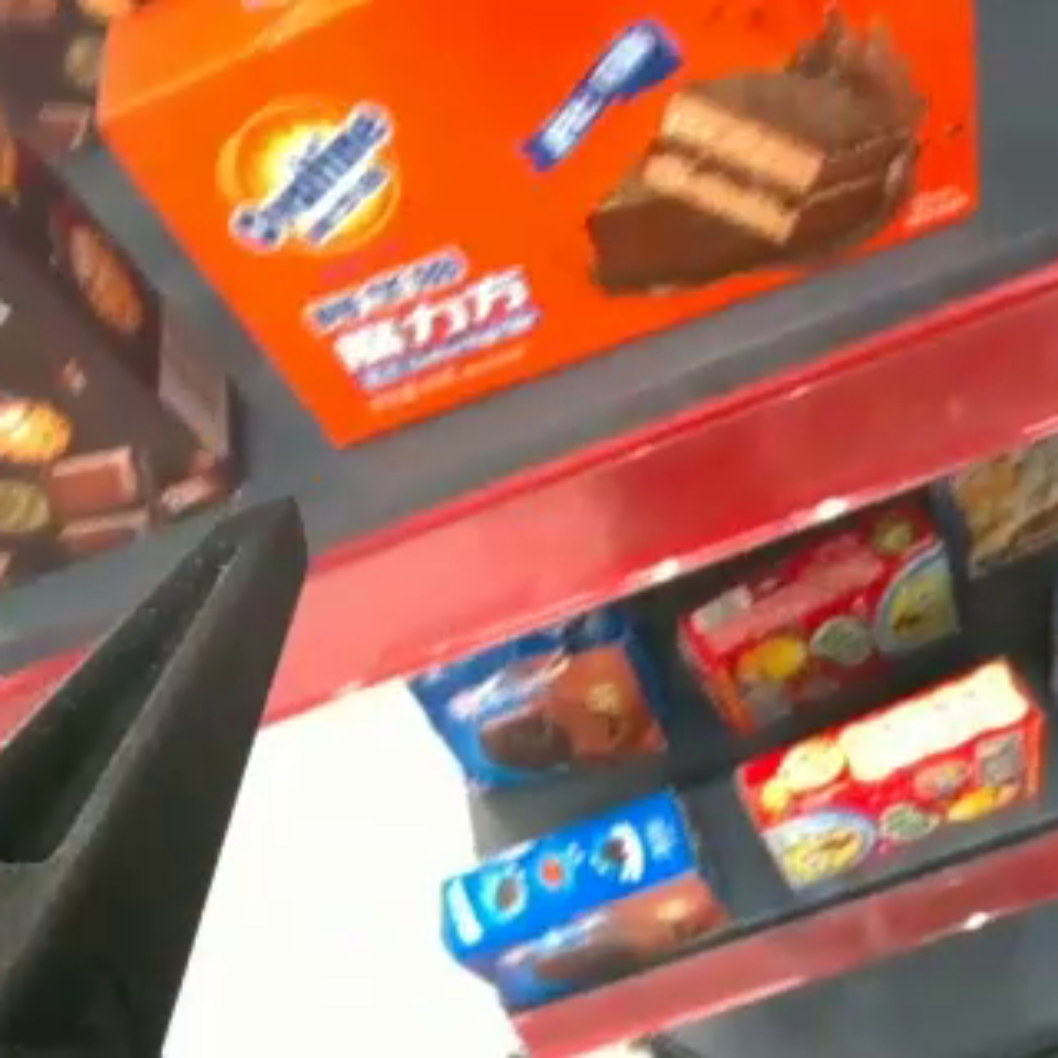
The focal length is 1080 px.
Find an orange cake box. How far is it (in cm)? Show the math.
Location: (540, 183)
Endpoints: (166, 223), (943, 223)
Apparent span = 943 - 166 = 777 px
True span ≈ 17.8 cm
Depth = focal length * true span / apparent span = 1080 * 17.8 / 777 = 24.7 cm
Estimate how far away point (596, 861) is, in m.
0.556
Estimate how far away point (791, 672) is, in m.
0.628
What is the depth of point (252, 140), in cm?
20.9
